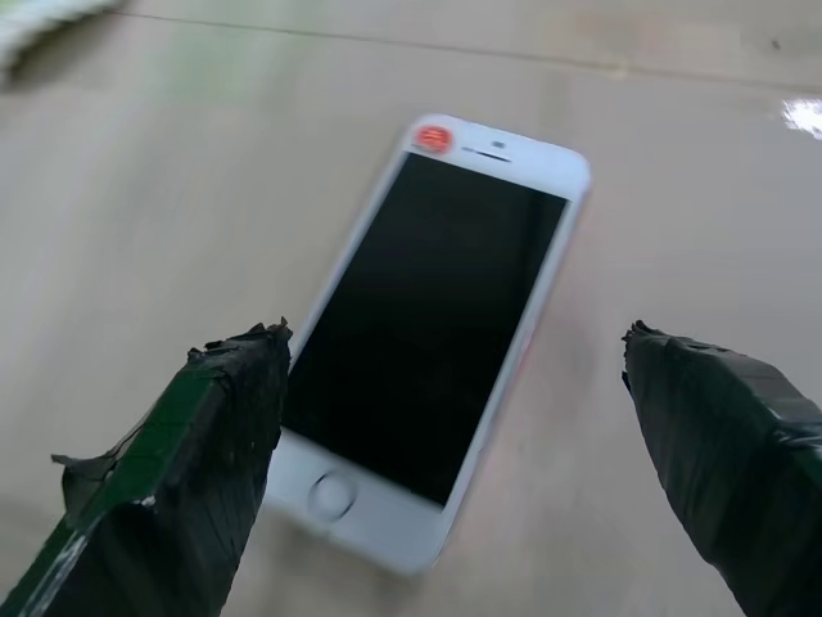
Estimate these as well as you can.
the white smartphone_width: 5.7 centimeters.
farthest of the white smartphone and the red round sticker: The red round sticker.
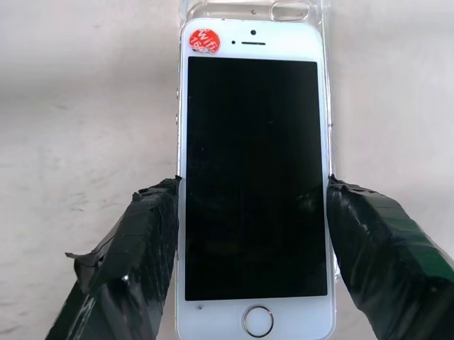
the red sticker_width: 1.1 centimeters.
